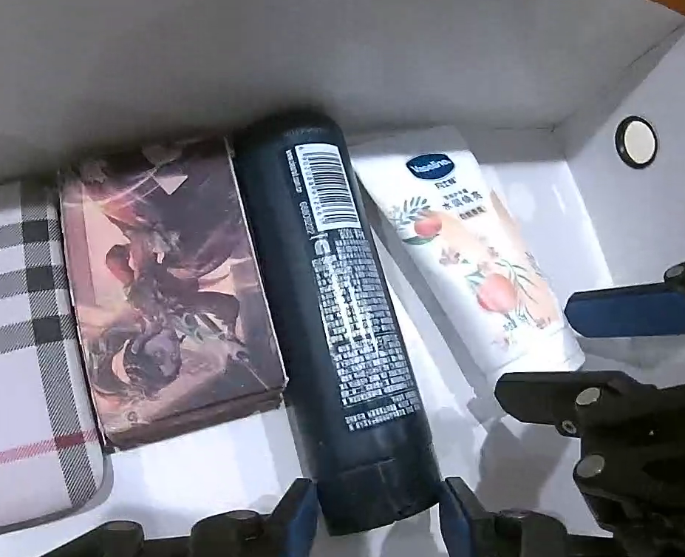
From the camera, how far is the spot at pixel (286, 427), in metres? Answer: Its depth is about 0.161 m.
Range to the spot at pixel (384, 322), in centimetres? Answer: It's about 15.3 cm away.
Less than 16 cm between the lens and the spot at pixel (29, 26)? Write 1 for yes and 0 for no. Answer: 1
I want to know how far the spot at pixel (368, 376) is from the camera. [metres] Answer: The spot at pixel (368, 376) sits about 0.145 m away.
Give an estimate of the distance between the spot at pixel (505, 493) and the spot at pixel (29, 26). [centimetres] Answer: That's roughly 20.2 cm.
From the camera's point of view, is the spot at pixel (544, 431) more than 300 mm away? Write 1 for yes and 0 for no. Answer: 0
